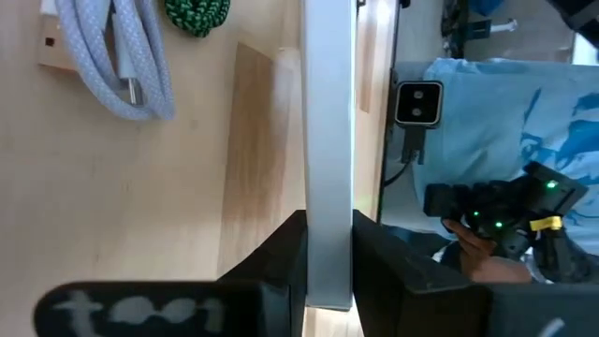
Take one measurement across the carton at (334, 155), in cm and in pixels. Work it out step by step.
Actual span: about 1.4 cm
Opposite edges: (305, 155), (353, 155)
Span in the image = 353 - 305 = 48 px
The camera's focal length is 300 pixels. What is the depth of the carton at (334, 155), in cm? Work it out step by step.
Distance from the camera = focal length * actual span / span in the image = 300 * 1.4 / 48 = 8.8 cm
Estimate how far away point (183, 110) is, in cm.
11.3
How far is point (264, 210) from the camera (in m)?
0.160
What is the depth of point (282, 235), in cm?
8.4
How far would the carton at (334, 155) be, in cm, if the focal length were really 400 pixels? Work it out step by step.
Distance from the camera = focal length * actual span / span in the image = 400 * 1.4 / 48 = 11.7 cm
